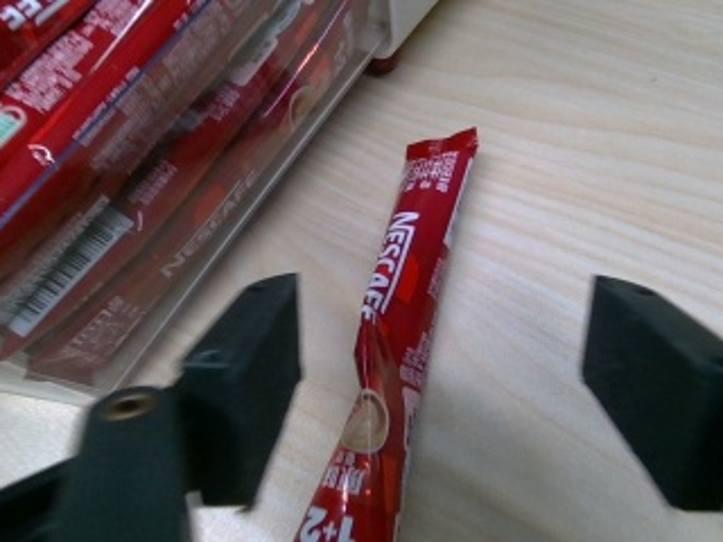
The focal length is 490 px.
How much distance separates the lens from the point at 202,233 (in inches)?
5.52

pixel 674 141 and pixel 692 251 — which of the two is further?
pixel 674 141

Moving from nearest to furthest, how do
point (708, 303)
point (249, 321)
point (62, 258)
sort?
point (249, 321), point (62, 258), point (708, 303)

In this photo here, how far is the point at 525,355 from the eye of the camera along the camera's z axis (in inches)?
5.21

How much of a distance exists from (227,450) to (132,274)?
0.075 meters

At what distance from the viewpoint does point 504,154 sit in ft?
0.553

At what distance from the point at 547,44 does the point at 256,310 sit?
17.7cm

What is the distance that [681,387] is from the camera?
66 mm

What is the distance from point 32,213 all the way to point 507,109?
0.494ft

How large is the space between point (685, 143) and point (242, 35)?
147mm

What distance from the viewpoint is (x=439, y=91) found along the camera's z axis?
188mm

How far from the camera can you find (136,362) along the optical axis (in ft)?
0.480

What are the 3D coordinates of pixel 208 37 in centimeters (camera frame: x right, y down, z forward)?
(-3.5, -5.3, 11.4)

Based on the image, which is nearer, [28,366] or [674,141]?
[28,366]

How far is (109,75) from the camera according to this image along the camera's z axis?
104 mm

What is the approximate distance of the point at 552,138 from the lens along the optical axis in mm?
169

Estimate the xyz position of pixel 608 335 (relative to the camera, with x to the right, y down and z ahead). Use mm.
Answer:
(45, 12, 86)

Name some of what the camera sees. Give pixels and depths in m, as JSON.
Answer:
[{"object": "sachet", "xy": [398, 339], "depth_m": 0.125}, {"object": "tray", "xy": [62, 339], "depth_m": 0.119}]
